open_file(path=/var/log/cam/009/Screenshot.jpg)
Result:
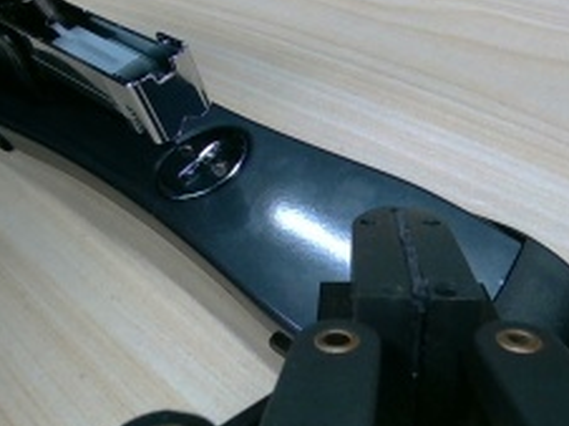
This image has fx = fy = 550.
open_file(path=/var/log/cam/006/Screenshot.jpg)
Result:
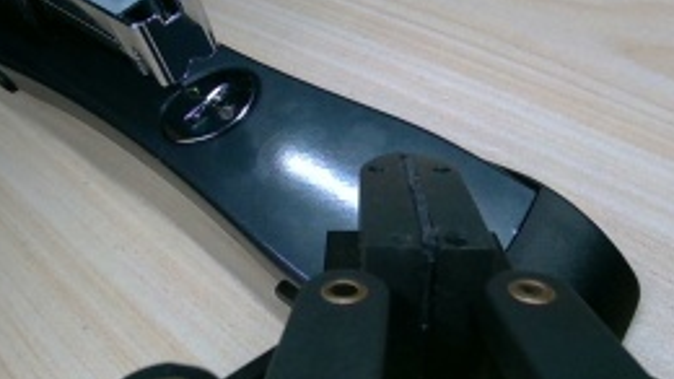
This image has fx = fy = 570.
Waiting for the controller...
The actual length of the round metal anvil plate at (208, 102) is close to 1 inch.
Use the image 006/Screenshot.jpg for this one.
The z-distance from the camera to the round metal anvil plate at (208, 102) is 6 inches.
